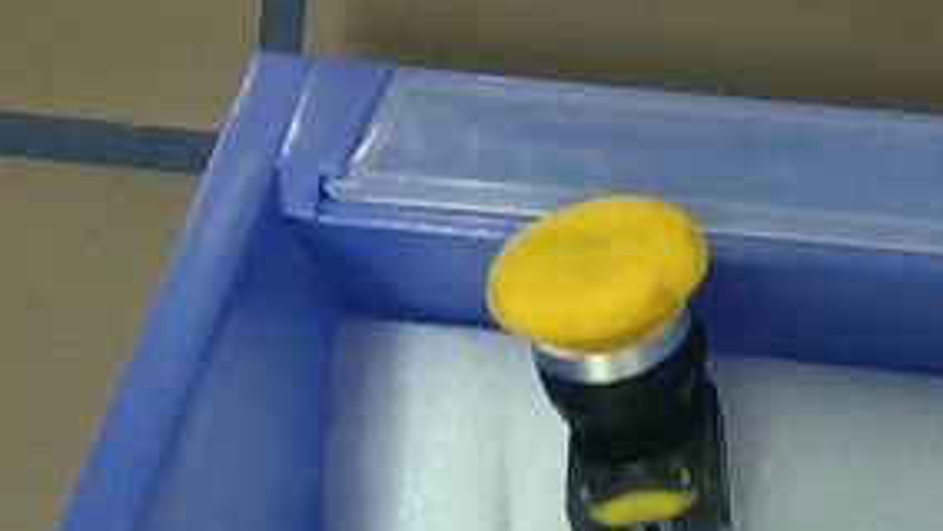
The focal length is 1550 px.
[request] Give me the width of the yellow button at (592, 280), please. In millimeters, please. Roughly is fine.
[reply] 35 millimetres
